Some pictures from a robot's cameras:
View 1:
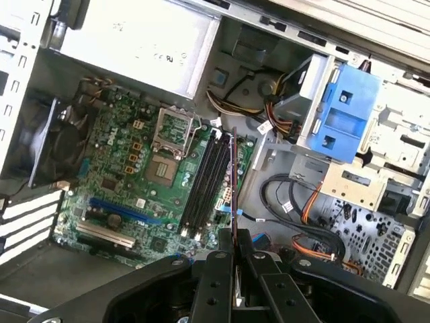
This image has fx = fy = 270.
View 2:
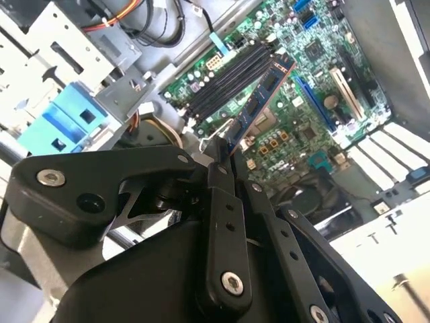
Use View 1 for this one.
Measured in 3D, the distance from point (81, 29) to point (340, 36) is 9 inches.
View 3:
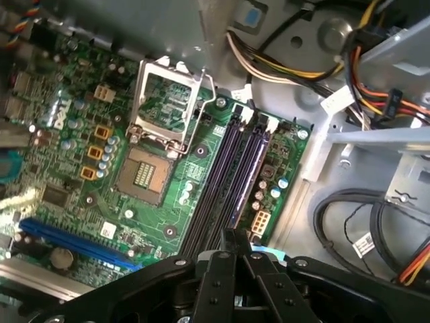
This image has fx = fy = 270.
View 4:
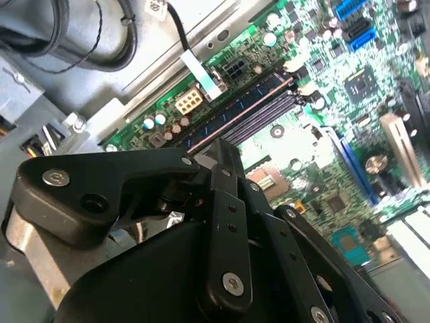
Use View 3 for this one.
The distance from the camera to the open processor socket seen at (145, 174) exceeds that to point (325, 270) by 5 inches.
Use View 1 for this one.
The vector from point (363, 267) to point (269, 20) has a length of 11 inches.
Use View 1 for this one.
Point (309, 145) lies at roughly 10 inches from the camera.
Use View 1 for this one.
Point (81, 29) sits 9 inches from the camera.
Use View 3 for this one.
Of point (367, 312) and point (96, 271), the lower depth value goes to point (367, 312).
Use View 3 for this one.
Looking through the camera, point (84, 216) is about 9 inches away.
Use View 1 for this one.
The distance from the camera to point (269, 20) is 9 inches.
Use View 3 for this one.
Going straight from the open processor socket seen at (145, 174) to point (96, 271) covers 4 inches.
